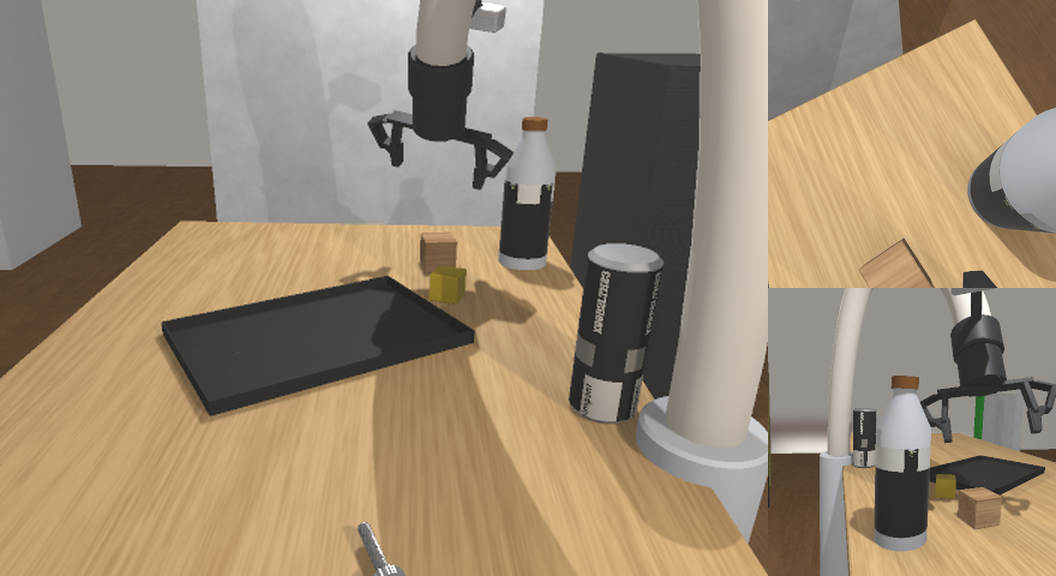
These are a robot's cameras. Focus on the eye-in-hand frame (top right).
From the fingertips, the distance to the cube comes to 7.8 cm.
